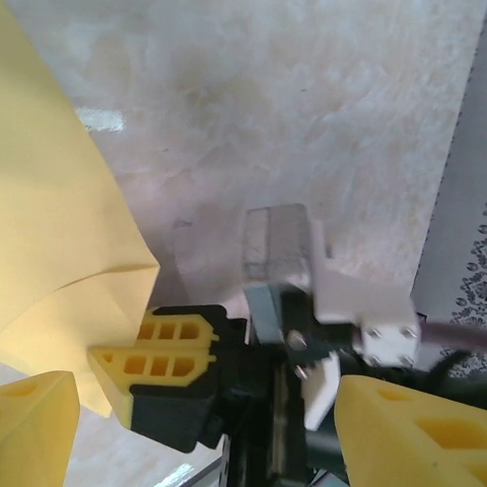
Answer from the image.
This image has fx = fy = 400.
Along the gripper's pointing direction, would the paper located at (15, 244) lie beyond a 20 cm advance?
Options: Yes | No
No
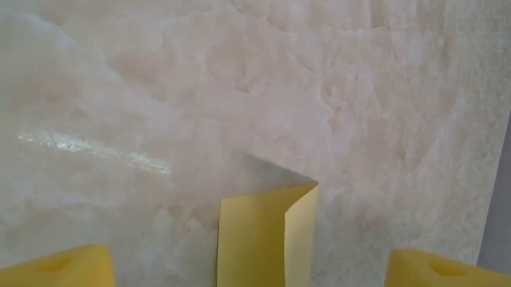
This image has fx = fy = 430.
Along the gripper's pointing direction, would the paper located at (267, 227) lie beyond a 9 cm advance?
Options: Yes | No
Yes
